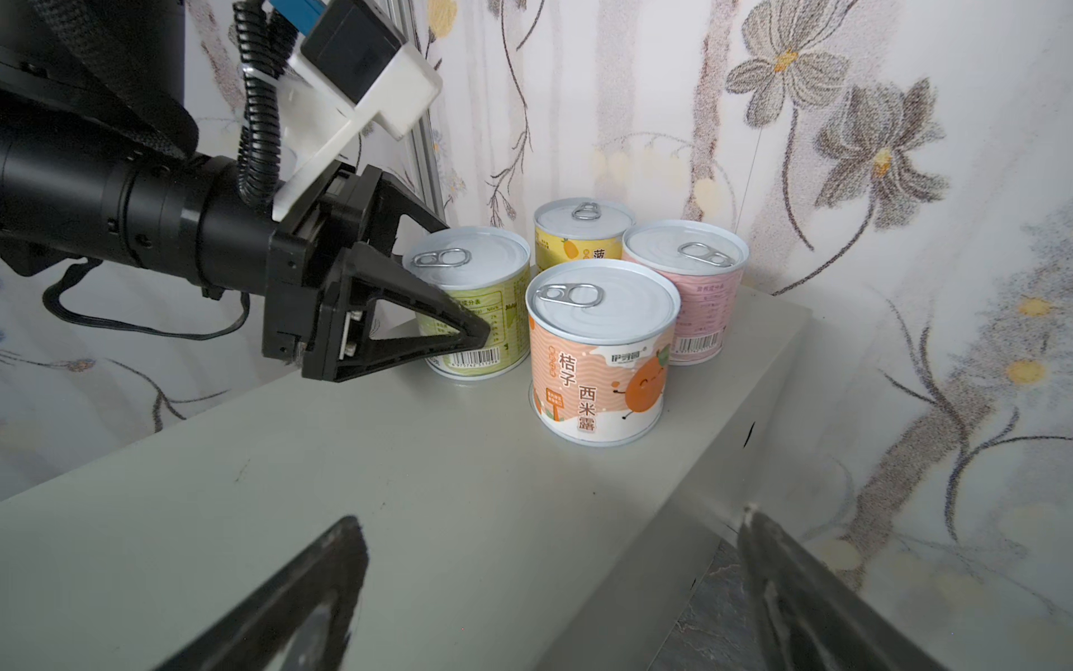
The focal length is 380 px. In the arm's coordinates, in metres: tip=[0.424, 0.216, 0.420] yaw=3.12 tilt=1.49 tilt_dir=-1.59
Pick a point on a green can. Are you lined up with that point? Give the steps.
Green can: at (471, 259)
Where the gripper would land if lowered straight down: (547, 650)
Offset right in the image ≈ -0.045 m
Offset up in the image ≈ 0.154 m
Image right, in the arm's axes = (cos(yaw), sin(yaw)) = (cos(3.12), sin(3.12)) = (-1.000, 0.022)
Image up, in the arm's axes = (-sin(yaw), cos(yaw)) = (-0.022, -1.000)
Move = offset right × image right + offset up × image up = -0.045 × (-1.000, 0.022) + 0.154 × (-0.022, -1.000) = (0.042, -0.155) m
Target = tip + move = (0.424, 0.216) + (0.042, -0.155) = (0.466, 0.061) m
Length of the move = √(0.042² + (-0.155)²) = 0.161 m
Lined up (within 0.02 m)? 0.161 ≥ 0.02, so no
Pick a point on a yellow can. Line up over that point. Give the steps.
Yellow can: at (583, 227)
Where the gripper would land if lowered straight down: (547, 650)
Offset right in the image ≈ 0.025 m
Offset up in the image ≈ 0.205 m
Image right, in the arm's axes = (cos(yaw), sin(yaw)) = (cos(3.12), sin(3.12)) = (-1.000, 0.022)
Image up, in the arm's axes = (-sin(yaw), cos(yaw)) = (-0.022, -1.000)
Move = offset right × image right + offset up × image up = 0.025 × (-1.000, 0.022) + 0.205 × (-0.022, -1.000) = (-0.030, -0.204) m
Target = tip + move = (0.424, 0.216) + (-0.030, -0.204) = (0.394, 0.012) m
Length of the move = √((-0.030)² + (-0.204)²) = 0.206 m
Lined up before the move (within 0.02 m)? 0.206 ≥ 0.02, so no
